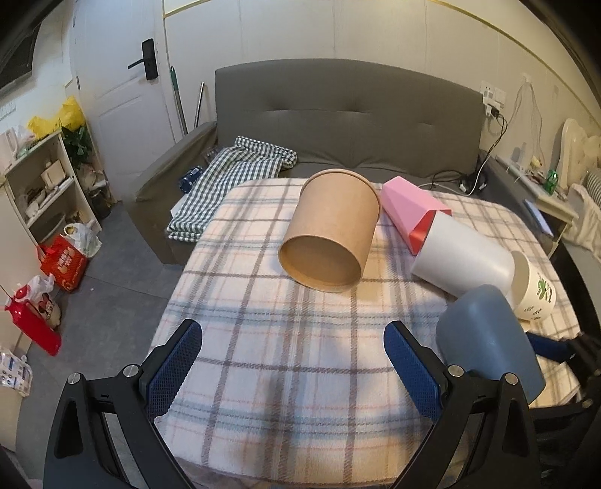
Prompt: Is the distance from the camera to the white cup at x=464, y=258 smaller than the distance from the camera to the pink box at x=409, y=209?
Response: yep

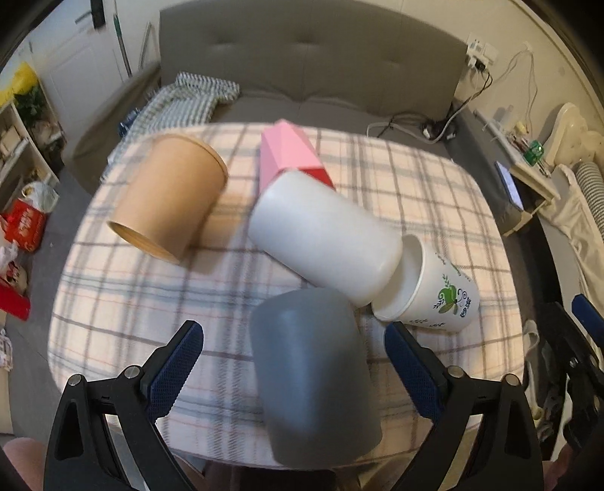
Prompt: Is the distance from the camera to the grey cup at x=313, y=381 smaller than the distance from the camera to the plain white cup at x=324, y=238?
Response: yep

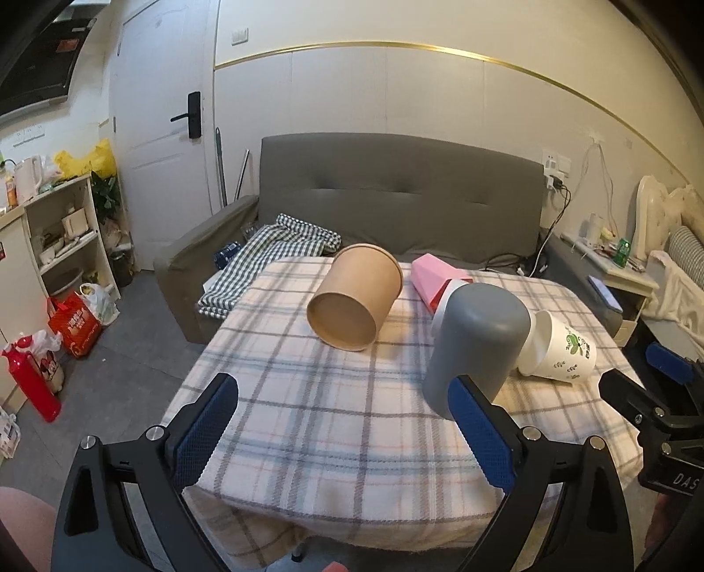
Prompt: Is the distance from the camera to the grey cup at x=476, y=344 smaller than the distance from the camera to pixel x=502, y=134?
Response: yep

